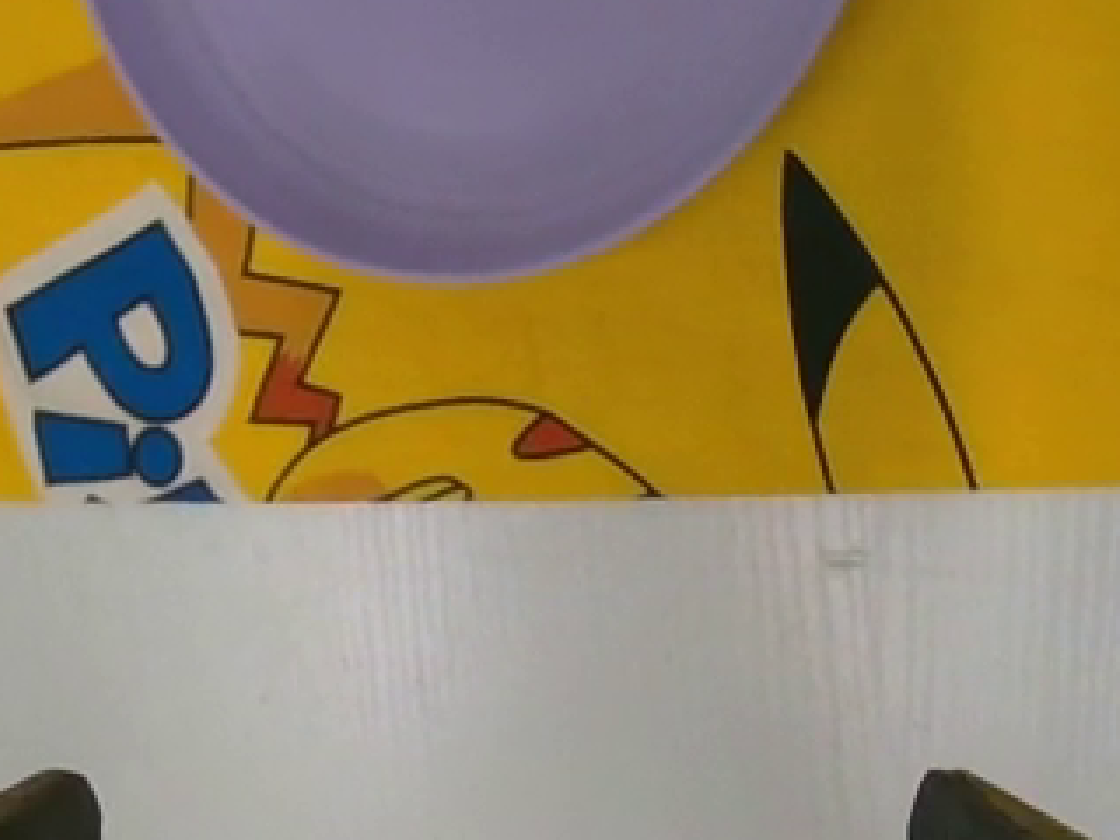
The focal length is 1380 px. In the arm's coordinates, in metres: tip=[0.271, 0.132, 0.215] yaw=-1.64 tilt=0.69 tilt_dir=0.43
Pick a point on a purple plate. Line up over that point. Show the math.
Purple plate: at (460, 12)
Going straight down, the gripper lands at: (821, 476)
Offset right in the image ≈ -0.091 m
Offset up in the image ≈ 0.107 m
Image right, in the arm's axes = (cos(yaw), sin(yaw)) = (cos(-1.64), sin(-1.64)) = (-0.069, -0.998)
Image up, in the arm's axes = (-sin(yaw), cos(yaw)) = (0.998, -0.069)
Move = offset right · image right + offset up · image up = -0.091 · (-0.069, -0.998) + 0.107 · (0.998, -0.069) = (0.113, 0.083) m
Target = tip + move = (0.271, 0.132) + (0.113, 0.083) = (0.384, 0.215) m
Distance to move = √(0.113² + 0.083²) = 0.140 m
Lined up before the move (within 0.02 m)? 0.140 ≥ 0.02, so no
